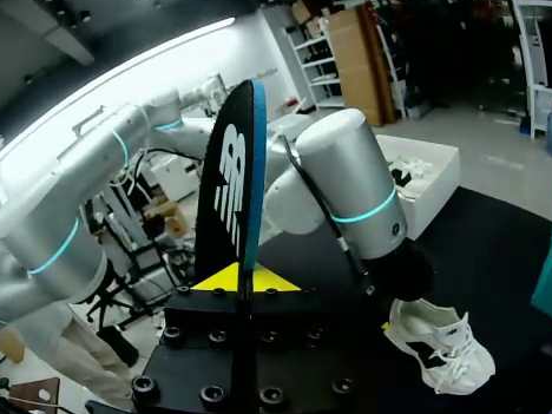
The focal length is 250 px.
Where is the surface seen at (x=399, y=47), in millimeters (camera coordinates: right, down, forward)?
(1821, -2129, 2671)

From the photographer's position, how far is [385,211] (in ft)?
0.94

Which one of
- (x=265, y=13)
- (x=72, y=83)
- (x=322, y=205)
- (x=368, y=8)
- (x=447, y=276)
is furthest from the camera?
(x=265, y=13)

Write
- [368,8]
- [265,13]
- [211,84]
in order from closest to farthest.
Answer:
1. [211,84]
2. [368,8]
3. [265,13]

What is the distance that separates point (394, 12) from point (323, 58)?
78.21 inches

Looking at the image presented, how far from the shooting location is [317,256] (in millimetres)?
745

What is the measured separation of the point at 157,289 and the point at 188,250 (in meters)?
0.51

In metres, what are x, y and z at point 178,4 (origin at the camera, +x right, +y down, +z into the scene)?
(-1.807, -3.918, 3.388)

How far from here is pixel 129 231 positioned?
1.88m

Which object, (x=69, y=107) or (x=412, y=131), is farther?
(x=69, y=107)

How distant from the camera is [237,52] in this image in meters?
4.26

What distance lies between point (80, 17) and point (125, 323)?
4044mm

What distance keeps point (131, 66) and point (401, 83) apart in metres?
4.70

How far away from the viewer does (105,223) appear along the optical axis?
193.5 cm

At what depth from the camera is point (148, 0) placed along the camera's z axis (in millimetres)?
2737

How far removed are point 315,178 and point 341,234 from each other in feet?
0.31

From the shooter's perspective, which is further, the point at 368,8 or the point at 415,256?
the point at 368,8

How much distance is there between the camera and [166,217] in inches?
107.74

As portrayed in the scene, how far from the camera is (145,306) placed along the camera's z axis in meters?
1.73

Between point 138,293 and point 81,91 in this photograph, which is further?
point 81,91

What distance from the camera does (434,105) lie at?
3.11 m

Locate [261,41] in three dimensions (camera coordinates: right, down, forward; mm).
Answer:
(-229, -3398, 4359)

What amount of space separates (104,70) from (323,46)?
434.6 cm
